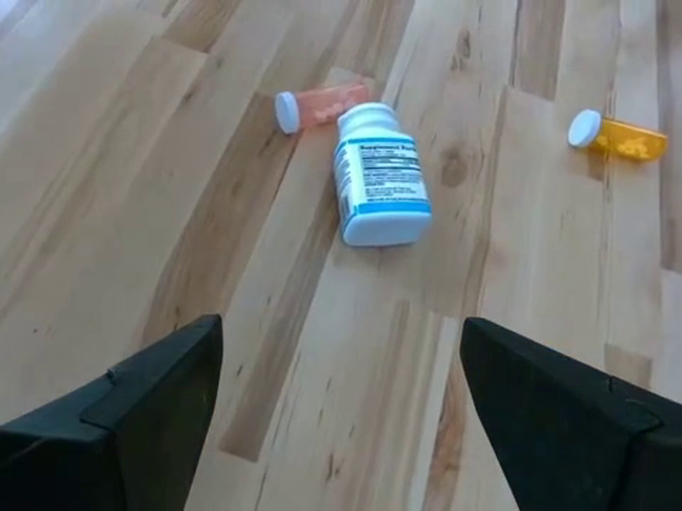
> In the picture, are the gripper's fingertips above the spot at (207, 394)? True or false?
true
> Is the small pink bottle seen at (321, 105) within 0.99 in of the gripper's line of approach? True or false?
false
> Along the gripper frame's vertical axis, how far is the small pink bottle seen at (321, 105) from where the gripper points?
46 mm up
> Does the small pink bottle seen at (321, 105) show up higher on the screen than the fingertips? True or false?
true
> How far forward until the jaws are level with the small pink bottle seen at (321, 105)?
243 mm
